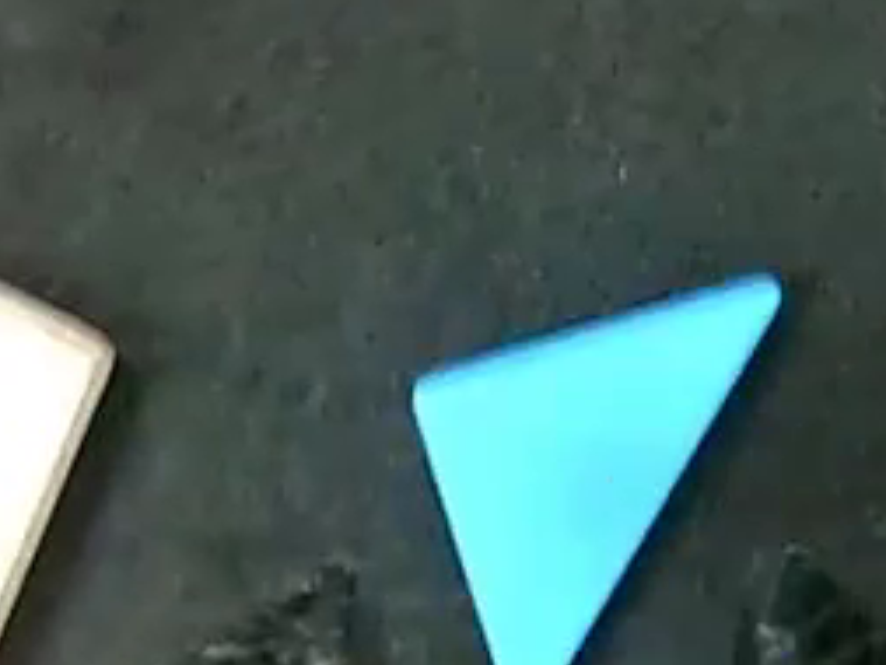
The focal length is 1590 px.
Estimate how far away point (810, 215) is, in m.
0.146
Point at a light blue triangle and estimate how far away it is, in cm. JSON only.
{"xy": [590, 467], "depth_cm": 14.9}
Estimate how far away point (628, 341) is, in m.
0.146
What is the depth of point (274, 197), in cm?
14.6
